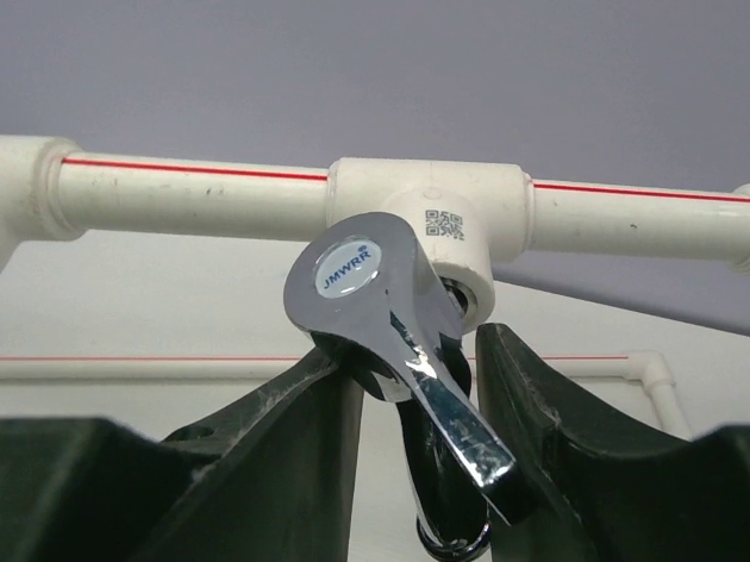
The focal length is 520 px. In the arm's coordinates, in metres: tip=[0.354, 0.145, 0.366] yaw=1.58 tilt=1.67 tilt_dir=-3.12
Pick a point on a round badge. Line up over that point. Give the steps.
Round badge: at (349, 264)
Spot straight below the gripper: below the picture
Gap right in the picture ~ -0.018 m
Gap up in the picture ~ -0.015 m (measured in the arm's xy plane; from this camera angle, the point appears above the landing spot)
Picture right, in the arm's axes = (cos(yaw), sin(yaw)) = (cos(1.58), sin(1.58)) = (-0.009, 1.000)
Picture up, in the arm's axes = (-sin(yaw), cos(yaw)) = (-1.000, -0.009)
Move = gap right * picture right + gap up * picture up = -0.018 * (-0.009, 1.000) + (-0.015) * (-1.000, -0.009) = (0.015, -0.018) m
Target = tip + move = (0.354, 0.145) + (0.015, -0.018) = (0.369, 0.127) m
Length of the move = sqrt(0.015**2 + (-0.018)**2) = 0.023 m
Already lined up (within 0.02 m)? 0.023 >= 0.02, so no
